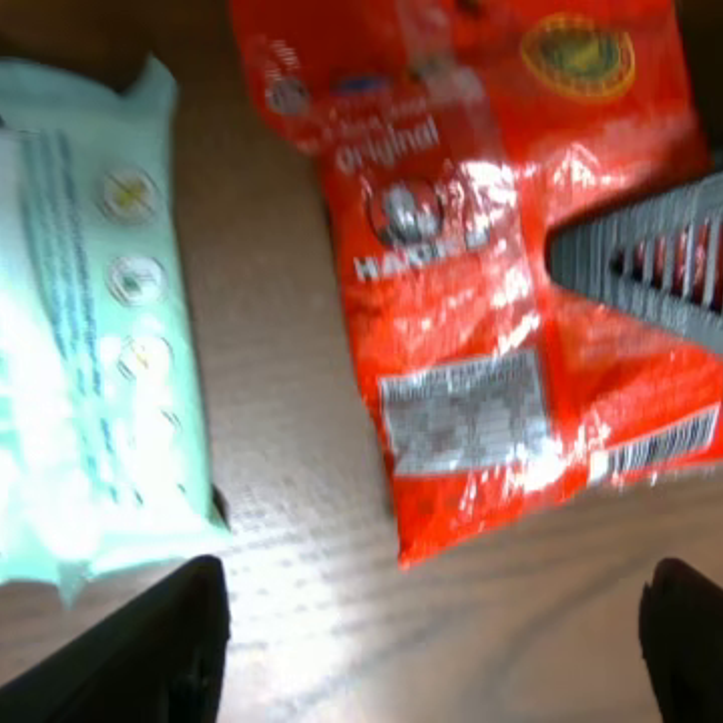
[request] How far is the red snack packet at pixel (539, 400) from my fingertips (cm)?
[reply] Around 9.6 cm, I'd say.
